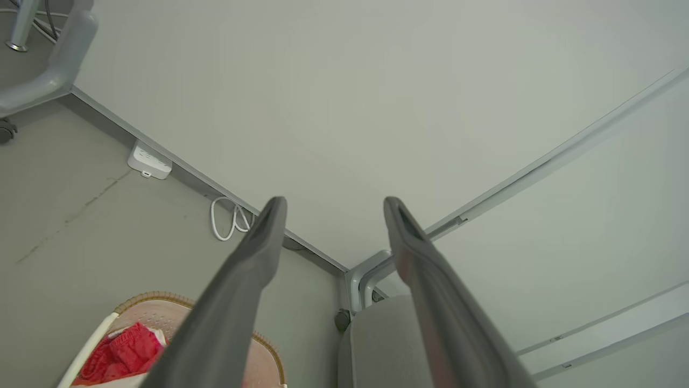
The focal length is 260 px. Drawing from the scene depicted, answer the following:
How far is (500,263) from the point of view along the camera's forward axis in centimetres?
97.1

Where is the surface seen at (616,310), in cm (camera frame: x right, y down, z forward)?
(135.2, 61.8, 123.0)

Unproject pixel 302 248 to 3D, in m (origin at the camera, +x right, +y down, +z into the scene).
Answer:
(-0.144, 0.222, 0.934)

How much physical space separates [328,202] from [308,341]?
0.384 m

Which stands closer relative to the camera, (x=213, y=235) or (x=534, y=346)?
(x=213, y=235)

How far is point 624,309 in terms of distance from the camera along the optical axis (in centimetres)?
122.4

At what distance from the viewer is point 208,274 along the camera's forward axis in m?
0.620

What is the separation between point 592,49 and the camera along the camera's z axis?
0.559 meters

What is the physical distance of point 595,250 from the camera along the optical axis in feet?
3.142

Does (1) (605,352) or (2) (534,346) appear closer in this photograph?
(1) (605,352)

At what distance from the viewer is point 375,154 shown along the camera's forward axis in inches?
26.88

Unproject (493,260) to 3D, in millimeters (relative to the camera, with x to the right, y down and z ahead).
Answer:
(553, 276, 962)

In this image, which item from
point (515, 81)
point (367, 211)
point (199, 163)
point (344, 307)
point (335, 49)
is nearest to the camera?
point (335, 49)

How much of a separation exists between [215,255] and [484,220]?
0.799 m

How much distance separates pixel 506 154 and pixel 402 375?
0.594 metres

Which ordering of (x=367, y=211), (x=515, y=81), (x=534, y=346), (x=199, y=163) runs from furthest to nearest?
(x=534, y=346) → (x=367, y=211) → (x=199, y=163) → (x=515, y=81)

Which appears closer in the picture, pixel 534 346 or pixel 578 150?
pixel 578 150

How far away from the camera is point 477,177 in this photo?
2.430 ft

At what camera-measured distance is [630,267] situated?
1.033 m

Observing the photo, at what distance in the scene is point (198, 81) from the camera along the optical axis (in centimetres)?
55.9

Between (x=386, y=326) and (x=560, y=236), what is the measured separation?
28.66 inches

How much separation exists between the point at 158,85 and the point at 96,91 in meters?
0.143

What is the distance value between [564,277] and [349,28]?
124.3 cm
